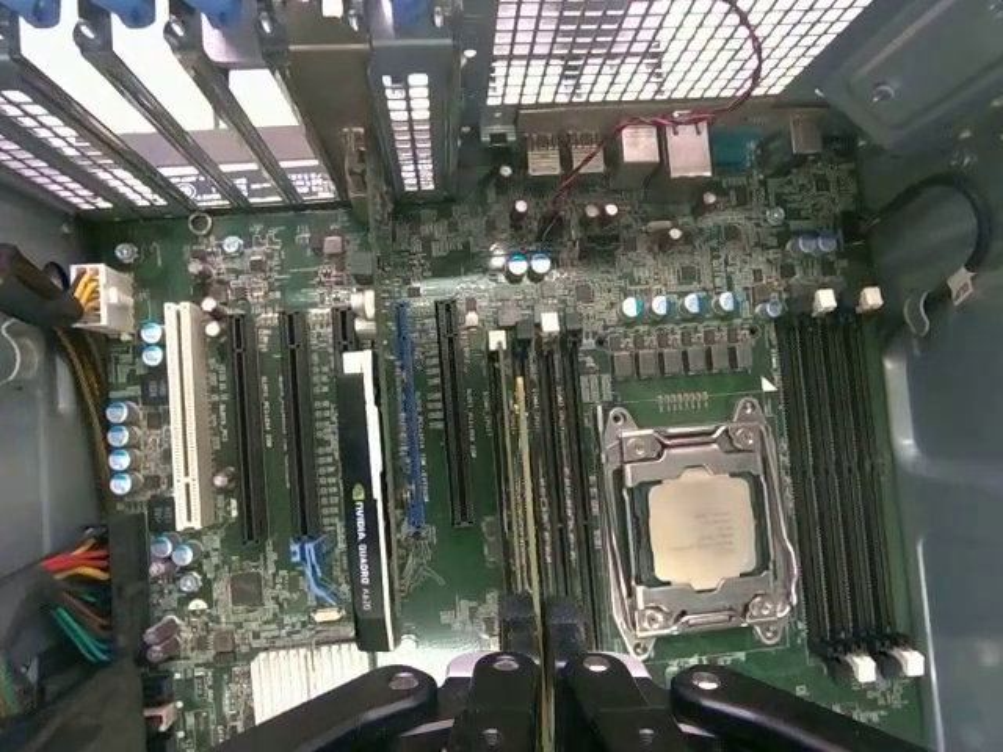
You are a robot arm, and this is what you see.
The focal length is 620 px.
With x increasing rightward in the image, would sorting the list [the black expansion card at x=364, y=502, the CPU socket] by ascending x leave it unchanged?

yes

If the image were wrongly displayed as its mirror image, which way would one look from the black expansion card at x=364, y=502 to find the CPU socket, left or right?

left

